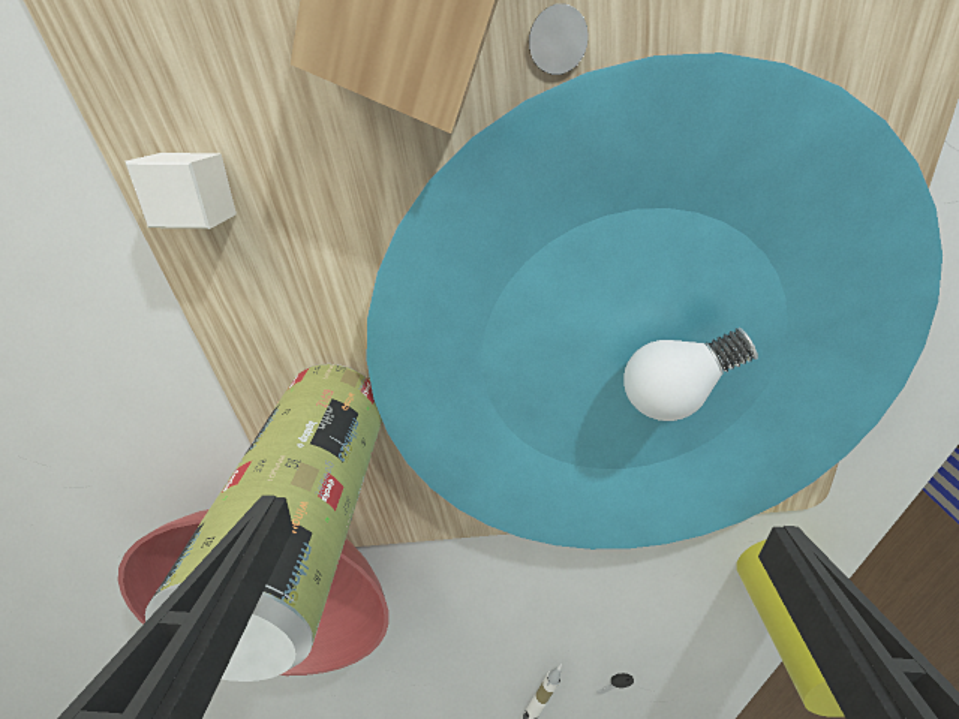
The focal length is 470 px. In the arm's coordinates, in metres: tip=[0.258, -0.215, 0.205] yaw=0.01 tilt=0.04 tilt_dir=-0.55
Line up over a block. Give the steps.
Block: at (182, 189)
Going straight down, the gripper lands at: (504, 273)
Error right in the image ≈ -0.129 m
Error up in the image ≈ 0.037 m
Image right, in the arm's axes = (cos(yaw), sin(yaw)) = (cos(0.01), sin(0.01)) = (1.000, 0.010)
Image up, in the arm's axes = (-sin(yaw), cos(yaw)) = (-0.010, 1.000)
Move = error right × image right + error up × image up = -0.129 × (1.000, 0.010) + 0.037 × (-0.010, 1.000) = (-0.129, 0.036) m
Target = tip + move = (0.258, -0.215) + (-0.129, 0.036) = (0.129, -0.179) m
Length of the move = √((-0.129)² + 0.036²) = 0.134 m
Already lined up (within 0.02 m)? 0.134 ≥ 0.02, so no
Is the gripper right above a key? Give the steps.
Key: at (618, 682)
Going straight down, the gripper lands at: (504, 273)
Error right in the image ≈ 0.124 m
Error up in the image ≈ -0.381 m
Image right, in the arm's axes = (cos(yaw), sin(yaw)) = (cos(0.01), sin(0.01)) = (1.000, 0.010)
Image up, in the arm's axes = (-sin(yaw), cos(yaw)) = (-0.010, 1.000)
Move = error right × image right + error up × image up = 0.124 × (1.000, 0.010) + (-0.381) × (-0.010, 1.000) = (0.128, -0.380) m
Target = tip + move = (0.258, -0.215) + (0.128, -0.380) = (0.386, -0.595) m
Length of the move = √(0.128² + (-0.380)²) = 0.401 m
Lined up (within 0.02 m)? 0.401 ≥ 0.02, so no
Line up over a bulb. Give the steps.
Bulb: at (682, 373)
Going straight down, the gripper lands at: (504, 273)
Error right in the image ≈ 0.080 m
Error up in the image ≈ -0.032 m
Image right, in the arm's axes = (cos(yaw), sin(yaw)) = (cos(0.01), sin(0.01)) = (1.000, 0.010)
Image up, in the arm's axes = (-sin(yaw), cos(yaw)) = (-0.010, 1.000)
Move = error right × image right + error up × image up = 0.080 × (1.000, 0.010) + (-0.032) × (-0.010, 1.000) = (0.080, -0.031) m
Target = tip + move = (0.258, -0.215) + (0.080, -0.031) = (0.338, -0.246) m
Length of the move = √(0.080² + (-0.031)²) = 0.086 m
Already lined up (within 0.02 m)? 0.086 ≥ 0.02, so no
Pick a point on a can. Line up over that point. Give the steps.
Can: at (321, 496)
Going straight down, the gripper lands at: (504, 273)
Error right in the image ≈ -0.070 m
Error up in the image ≈ -0.062 m
Image right, in the arm's axes = (cos(yaw), sin(yaw)) = (cos(0.01), sin(0.01)) = (1.000, 0.010)
Image up, in the arm's axes = (-sin(yaw), cos(yaw)) = (-0.010, 1.000)
Move = error right × image right + error up × image up = -0.070 × (1.000, 0.010) + (-0.062) × (-0.010, 1.000) = (-0.069, -0.063) m
Target = tip + move = (0.258, -0.215) + (-0.069, -0.063) = (0.189, -0.278) m
Length of the move = √((-0.069)² + (-0.063)²) = 0.093 m
Already lined up (within 0.02 m)? 0.093 ≥ 0.02, so no
